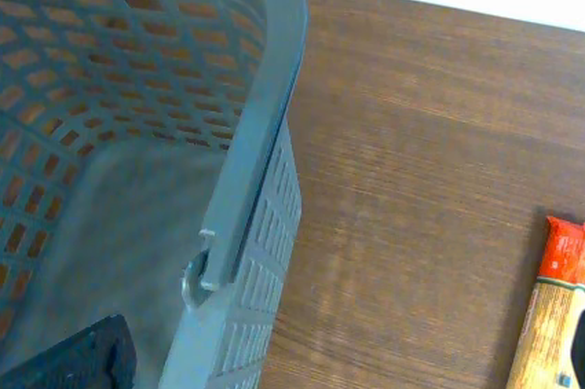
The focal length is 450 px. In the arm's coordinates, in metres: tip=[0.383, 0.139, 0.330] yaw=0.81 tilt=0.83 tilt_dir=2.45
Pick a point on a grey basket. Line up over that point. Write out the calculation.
Grey basket: at (109, 41)
Where the gripper would land: (382, 351)
Error right in the picture ≈ -0.189 m
Error up in the picture ≈ 0.201 m
Picture right, in the arm's axes = (cos(yaw), sin(yaw)) = (cos(0.81), sin(0.81)) = (0.689, 0.724)
Picture up, in the arm's axes = (-sin(yaw), cos(yaw)) = (-0.724, 0.689)
Move = error right × picture right + error up × picture up = -0.189 × (0.689, 0.724) + 0.201 × (-0.724, 0.689) = (-0.276, 0.002) m
Goal = tip + move = (0.383, 0.139) + (-0.276, 0.002) = (0.107, 0.141) m
Length of the move = √((-0.276)² + 0.002²) = 0.276 m
Already lined up (within 0.02 m)? 0.276 ≥ 0.02, so no
